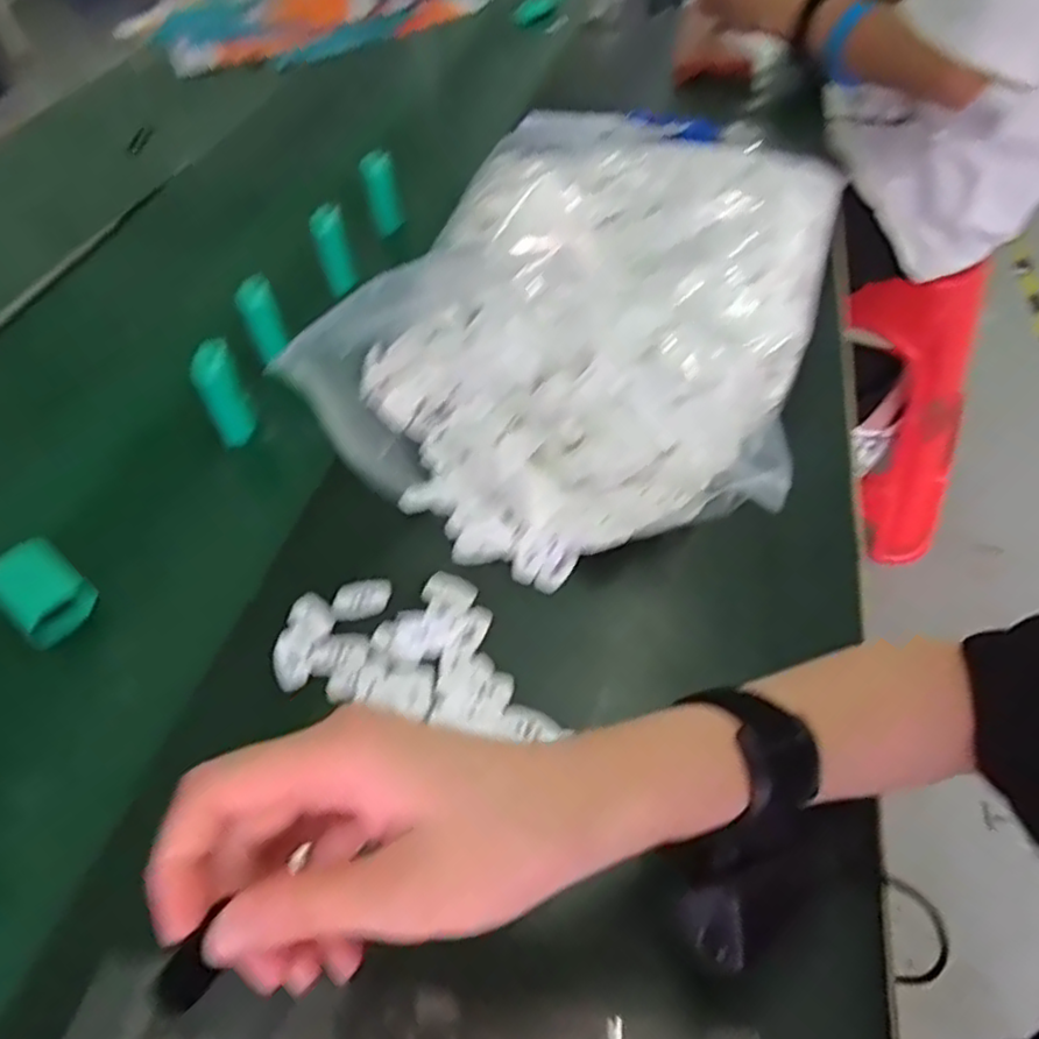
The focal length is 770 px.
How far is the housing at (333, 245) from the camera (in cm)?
69.3
